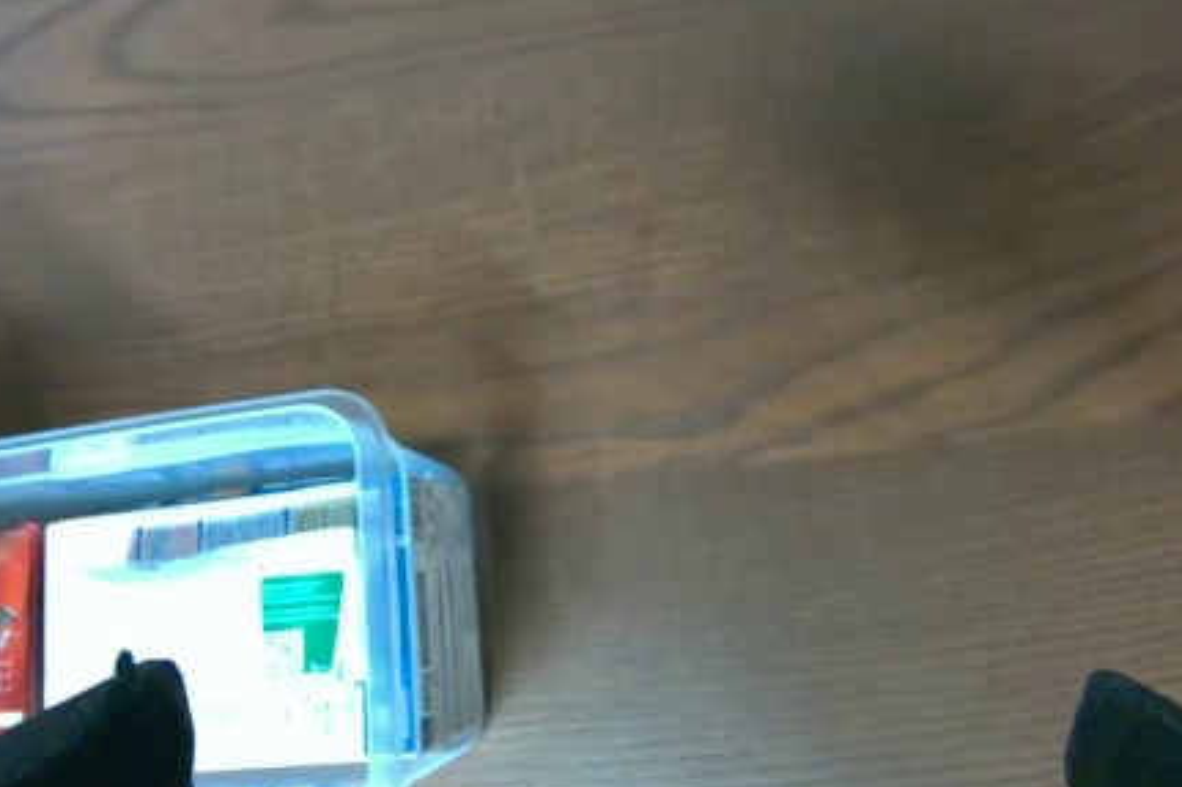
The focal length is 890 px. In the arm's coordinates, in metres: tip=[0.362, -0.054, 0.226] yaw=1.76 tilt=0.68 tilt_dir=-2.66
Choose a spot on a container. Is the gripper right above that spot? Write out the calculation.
Container: at (303, 442)
Where the gripper would land: (779, 648)
Offset right in the image ≈ -0.148 m
Offset up in the image ≈ 0.067 m
Image right, in the arm's axes = (cos(yaw), sin(yaw)) = (cos(1.76), sin(1.76)) = (-0.188, 0.982)
Image up, in the arm's axes = (-sin(yaw), cos(yaw)) = (-0.982, -0.188)
Move = offset right × image right + offset up × image up = -0.148 × (-0.188, 0.982) + 0.067 × (-0.982, -0.188) = (-0.038, -0.158) m
Goal = tip + move = (0.362, -0.054) + (-0.038, -0.158) = (0.324, -0.212) m
Distance to move = √((-0.038)² + (-0.158)²) = 0.163 m
Lined up (within 0.02 m)? 0.163 ≥ 0.02, so no
